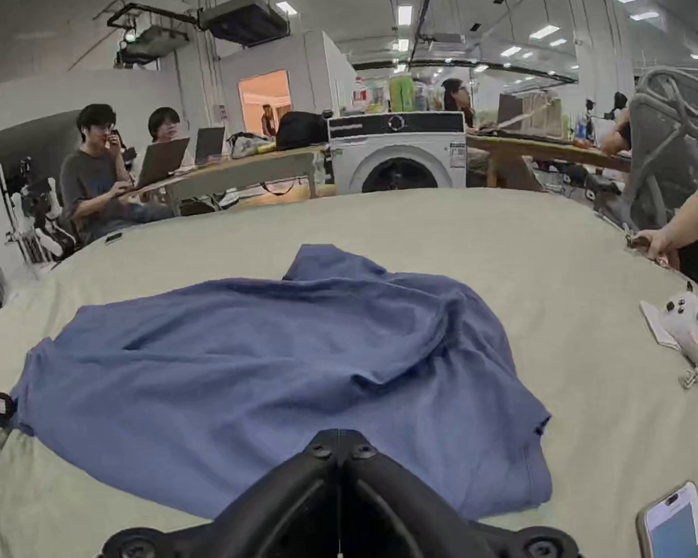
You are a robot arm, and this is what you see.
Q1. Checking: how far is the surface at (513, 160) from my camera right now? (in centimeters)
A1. 113.1 cm

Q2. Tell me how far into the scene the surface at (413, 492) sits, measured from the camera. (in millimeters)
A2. 64 mm

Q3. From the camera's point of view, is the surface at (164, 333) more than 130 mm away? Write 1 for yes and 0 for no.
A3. 1

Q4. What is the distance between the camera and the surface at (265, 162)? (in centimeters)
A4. 112.9 cm

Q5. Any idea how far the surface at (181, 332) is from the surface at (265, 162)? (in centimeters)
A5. 99.3 cm

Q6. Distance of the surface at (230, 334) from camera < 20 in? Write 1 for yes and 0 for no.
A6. 1

